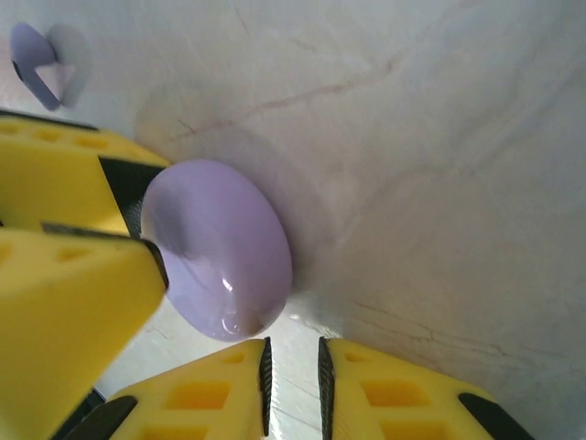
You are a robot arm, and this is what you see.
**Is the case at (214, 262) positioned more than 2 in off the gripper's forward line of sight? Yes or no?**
no

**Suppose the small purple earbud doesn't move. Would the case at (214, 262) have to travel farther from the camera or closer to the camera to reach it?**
farther

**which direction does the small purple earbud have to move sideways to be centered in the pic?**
right

